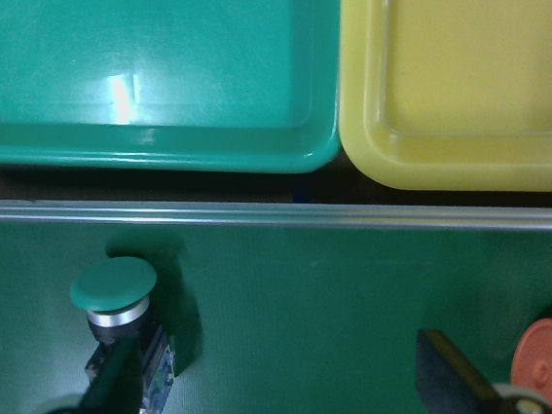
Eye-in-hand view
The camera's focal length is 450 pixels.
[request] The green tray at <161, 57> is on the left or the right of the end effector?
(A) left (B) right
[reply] (A) left
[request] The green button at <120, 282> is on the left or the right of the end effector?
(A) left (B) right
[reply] (A) left
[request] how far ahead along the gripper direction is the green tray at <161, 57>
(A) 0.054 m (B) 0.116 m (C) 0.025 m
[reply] (B) 0.116 m
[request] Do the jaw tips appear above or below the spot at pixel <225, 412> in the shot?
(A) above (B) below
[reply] (A) above
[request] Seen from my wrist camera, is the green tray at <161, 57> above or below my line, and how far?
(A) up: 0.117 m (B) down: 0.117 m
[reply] (A) up: 0.117 m
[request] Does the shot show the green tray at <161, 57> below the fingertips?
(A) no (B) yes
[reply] (A) no
